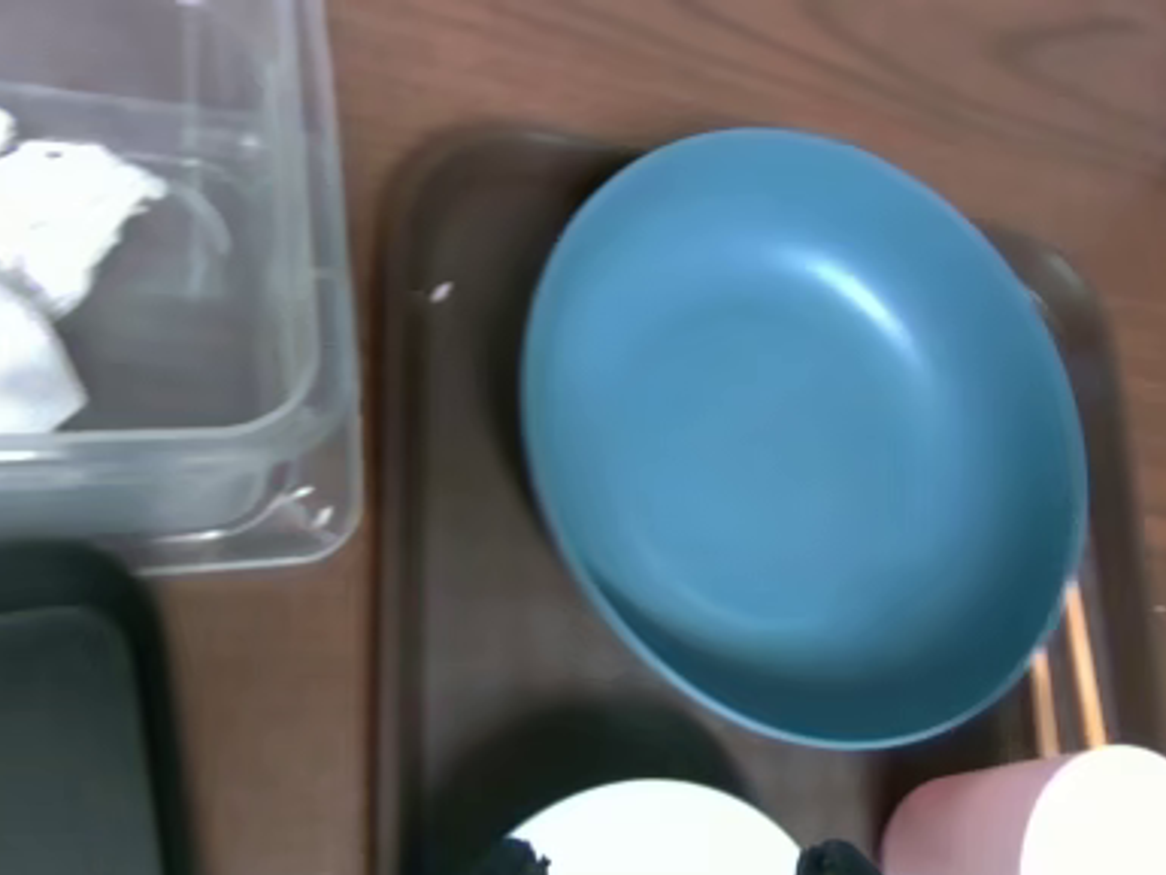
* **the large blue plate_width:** 20 centimetres
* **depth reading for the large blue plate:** 36 centimetres
